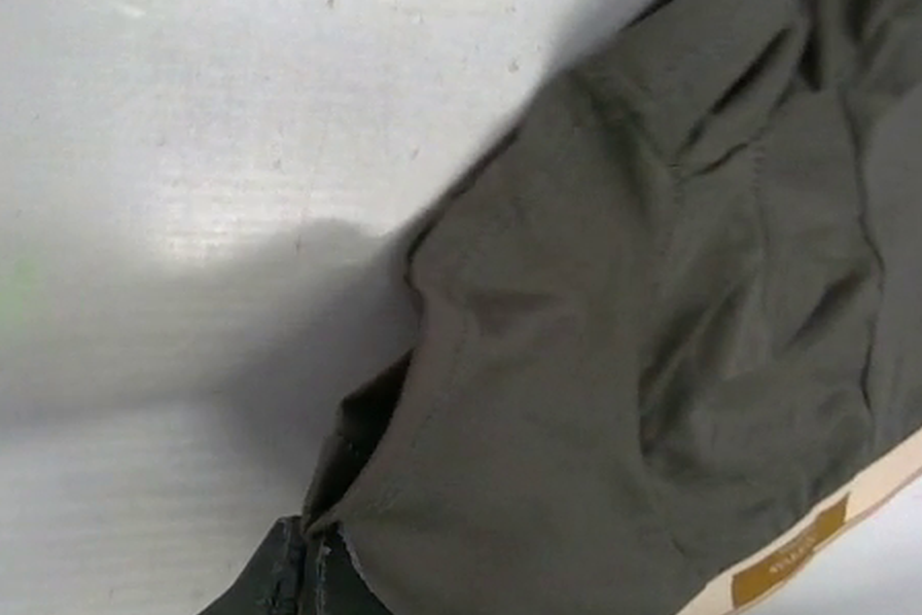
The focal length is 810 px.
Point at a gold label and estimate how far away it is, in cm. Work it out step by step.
Pixel: (793, 554)
Opposite edges: (732, 599), (845, 513)
Span in the image = √((845 − 732)² + (599 − 513)²) = 142 px
True span ≈ 5.7 cm
Distance = focal length × true span ÷ span in the image = 810 × 5.7 ÷ 142 = 32.5 cm
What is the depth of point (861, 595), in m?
0.352
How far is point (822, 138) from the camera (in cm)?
21.4
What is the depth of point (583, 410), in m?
0.224
